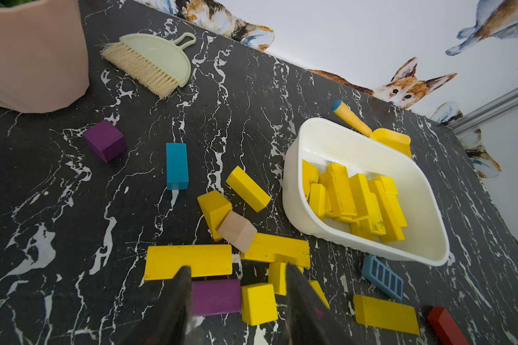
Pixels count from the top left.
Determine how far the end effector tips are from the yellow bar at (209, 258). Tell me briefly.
Approximately 13.3cm.
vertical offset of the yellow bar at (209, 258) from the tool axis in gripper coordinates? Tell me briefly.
The gripper should go 9.6cm down.
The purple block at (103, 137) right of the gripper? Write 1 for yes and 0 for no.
0
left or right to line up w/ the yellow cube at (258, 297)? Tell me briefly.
Hmm, right.
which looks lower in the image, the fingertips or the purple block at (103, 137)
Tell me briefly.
The fingertips are lower in the image.
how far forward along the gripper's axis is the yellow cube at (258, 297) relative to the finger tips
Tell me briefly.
6.0cm more.
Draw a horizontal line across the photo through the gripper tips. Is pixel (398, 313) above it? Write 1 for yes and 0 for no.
0.
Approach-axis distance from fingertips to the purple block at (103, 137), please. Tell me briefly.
Still 14.7cm.
